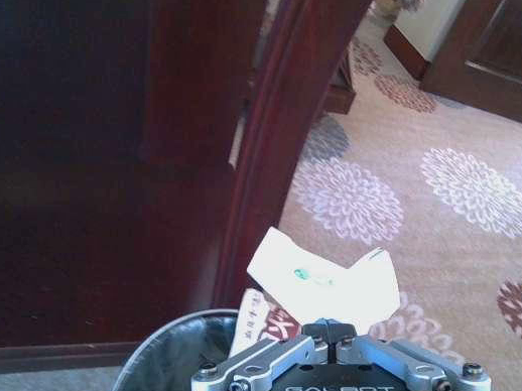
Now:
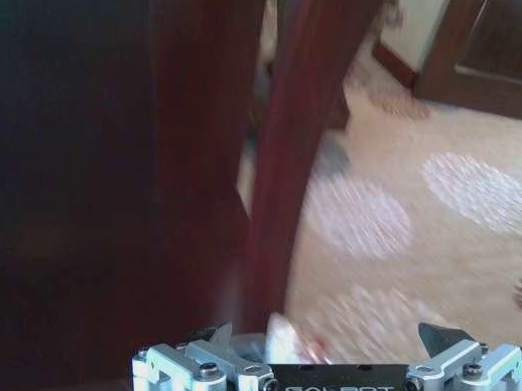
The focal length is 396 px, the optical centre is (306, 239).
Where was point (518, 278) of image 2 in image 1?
[503, 280]
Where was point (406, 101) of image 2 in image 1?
[413, 91]
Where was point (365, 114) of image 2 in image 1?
[370, 99]
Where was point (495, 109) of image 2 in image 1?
[501, 110]
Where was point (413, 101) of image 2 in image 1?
[420, 93]
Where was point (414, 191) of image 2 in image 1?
[410, 183]
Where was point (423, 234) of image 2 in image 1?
[414, 226]
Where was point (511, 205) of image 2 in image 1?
[505, 207]
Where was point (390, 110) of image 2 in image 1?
[396, 99]
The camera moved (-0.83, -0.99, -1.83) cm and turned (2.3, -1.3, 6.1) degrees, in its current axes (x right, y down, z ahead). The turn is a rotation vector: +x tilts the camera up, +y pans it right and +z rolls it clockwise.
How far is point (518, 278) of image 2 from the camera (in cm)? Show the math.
In image 1: (503, 280)
Lens distortion: small
Corrected for the turn = (503, 280) rotated by (-2.3, 1.3, -6.1) degrees = (519, 275)
Shift in y = 275 - 278 = -3 px, too small to triangulate
Depth: about 105.3 cm
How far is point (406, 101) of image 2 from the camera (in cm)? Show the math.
In image 1: (413, 91)
Lens distortion: small
Corrected for the turn = (413, 91) rotated by (-2.3, 1.3, -6.1) degrees = (406, 97)
Shift in y = 97 - 101 = -4 px, too small to triangulate
Depth: about 177.6 cm
